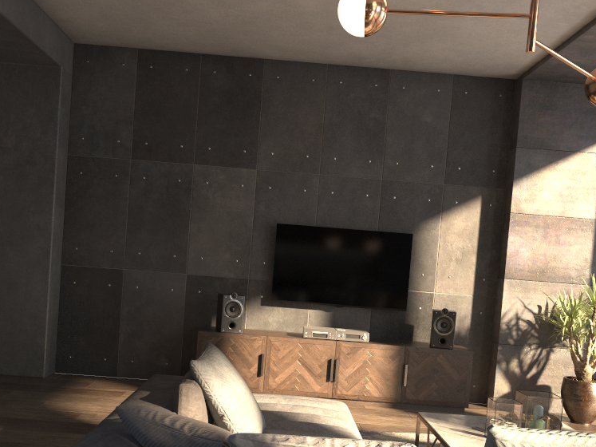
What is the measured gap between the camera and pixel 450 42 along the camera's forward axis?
585 cm

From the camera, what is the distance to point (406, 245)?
6553mm

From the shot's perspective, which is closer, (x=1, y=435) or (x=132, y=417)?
(x=132, y=417)

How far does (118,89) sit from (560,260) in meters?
4.35

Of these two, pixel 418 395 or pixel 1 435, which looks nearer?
pixel 1 435

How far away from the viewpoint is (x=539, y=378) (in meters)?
6.40

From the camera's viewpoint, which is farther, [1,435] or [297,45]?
[297,45]

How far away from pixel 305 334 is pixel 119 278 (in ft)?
6.09

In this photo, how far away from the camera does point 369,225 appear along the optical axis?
6639 mm

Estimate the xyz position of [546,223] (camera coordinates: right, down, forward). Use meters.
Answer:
(2.27, 0.01, 6.48)

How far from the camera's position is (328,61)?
665 cm

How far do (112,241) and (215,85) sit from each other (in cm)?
173

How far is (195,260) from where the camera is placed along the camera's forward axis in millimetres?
6581

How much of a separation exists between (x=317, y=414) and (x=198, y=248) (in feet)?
10.1

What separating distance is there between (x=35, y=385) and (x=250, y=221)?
7.81 feet

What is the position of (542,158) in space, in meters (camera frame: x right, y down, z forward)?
(2.22, -0.58, 6.51)

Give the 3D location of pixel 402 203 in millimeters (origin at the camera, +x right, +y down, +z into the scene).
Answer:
(978, -185, 6656)

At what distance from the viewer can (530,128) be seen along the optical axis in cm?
652

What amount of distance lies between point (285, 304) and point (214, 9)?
2.64 metres

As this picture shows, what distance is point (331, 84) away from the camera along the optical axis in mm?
6700

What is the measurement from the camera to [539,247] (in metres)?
6.47

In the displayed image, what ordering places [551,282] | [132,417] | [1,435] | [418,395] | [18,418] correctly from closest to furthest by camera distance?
[132,417] → [1,435] → [18,418] → [418,395] → [551,282]

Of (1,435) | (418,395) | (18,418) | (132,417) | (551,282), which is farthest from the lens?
(551,282)
